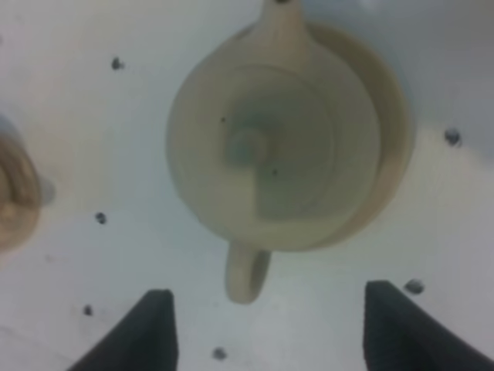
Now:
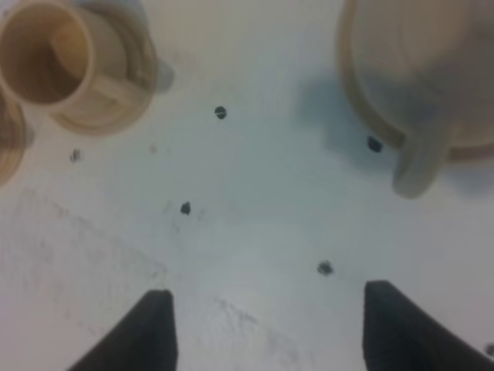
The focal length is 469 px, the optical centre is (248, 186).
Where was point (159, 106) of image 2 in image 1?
[47, 218]
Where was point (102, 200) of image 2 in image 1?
[15, 310]
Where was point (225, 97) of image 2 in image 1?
[103, 203]
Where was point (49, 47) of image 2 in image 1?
out of view
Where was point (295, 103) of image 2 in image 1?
[164, 202]
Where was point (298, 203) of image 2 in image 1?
[184, 295]
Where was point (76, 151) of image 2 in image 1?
out of view
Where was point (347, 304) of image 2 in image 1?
out of view
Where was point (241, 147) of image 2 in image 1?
[125, 248]
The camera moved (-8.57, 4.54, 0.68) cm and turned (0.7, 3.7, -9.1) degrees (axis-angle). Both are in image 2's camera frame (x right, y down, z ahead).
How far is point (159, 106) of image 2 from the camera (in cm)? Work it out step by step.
In image 1: (47, 218)
Lens distortion: small
With the camera's turn undone = (47, 218) rotated by (-0.7, -3.7, 9.1) degrees = (7, 189)
Disparity in x = 7 - 159 = -152 px
Pixels from centre = 7 - 248 = -241 px
Depth = (focal length * move right - pixels from centre * move ahead) / disparity = (469 * (-8.57) - (-241) * 0.68) / (-152) = (-4019.33 - (-163.88)) / (-152) = -3855.45 / (-152) = 25.4 cm
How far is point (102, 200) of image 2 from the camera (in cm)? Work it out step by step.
In image 1: (15, 310)
Lens distortion: small
With the camera's turn undone = (15, 310) rotated by (-0.7, -3.7, 9.1) degrees = (-43, 278)
Disparity in x = -43 - 102 = -145 px
Pixels from centre = -43 - 248 = -291 px
Depth = (focal length * move right - pixels from centre * move ahead) / disparity = (469 * (-8.57) - (-291) * 0.68) / (-145) = (-4019.33 - (-197.88)) / (-145) = -3821.45 / (-145) = 26.4 cm
